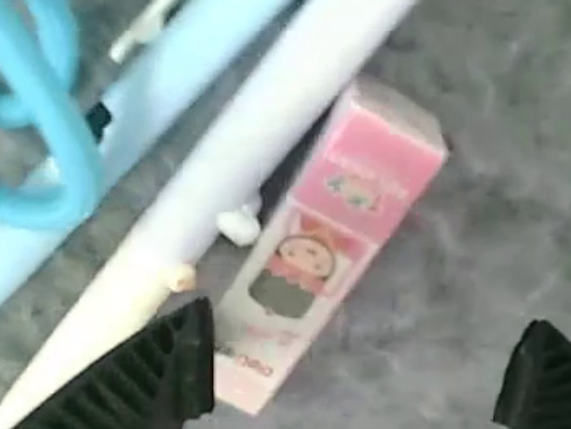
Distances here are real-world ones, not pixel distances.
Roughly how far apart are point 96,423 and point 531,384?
6.3cm

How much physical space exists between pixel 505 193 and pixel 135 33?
0.07 metres

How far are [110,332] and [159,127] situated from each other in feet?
0.13

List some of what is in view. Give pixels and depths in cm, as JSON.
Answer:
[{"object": "eraser", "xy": [335, 235], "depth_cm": 12.1}]

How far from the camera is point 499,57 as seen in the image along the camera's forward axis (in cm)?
11.8

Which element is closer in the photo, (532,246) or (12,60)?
(12,60)

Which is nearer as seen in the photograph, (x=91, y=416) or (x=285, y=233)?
(x=91, y=416)

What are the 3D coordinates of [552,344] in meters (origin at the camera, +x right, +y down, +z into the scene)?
(0.042, 0.020, 0.118)

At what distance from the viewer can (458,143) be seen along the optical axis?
0.408 ft

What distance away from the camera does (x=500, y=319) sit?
14.0cm

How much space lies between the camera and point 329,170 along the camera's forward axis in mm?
115

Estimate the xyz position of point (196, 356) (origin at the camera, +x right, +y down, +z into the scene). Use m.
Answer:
(-0.015, 0.024, 0.121)

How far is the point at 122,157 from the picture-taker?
12.0 centimetres

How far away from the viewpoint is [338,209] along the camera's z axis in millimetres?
118

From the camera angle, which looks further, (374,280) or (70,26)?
(374,280)

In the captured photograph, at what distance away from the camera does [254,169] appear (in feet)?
0.39

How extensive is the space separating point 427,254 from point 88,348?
0.06 meters

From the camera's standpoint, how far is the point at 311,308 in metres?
0.13
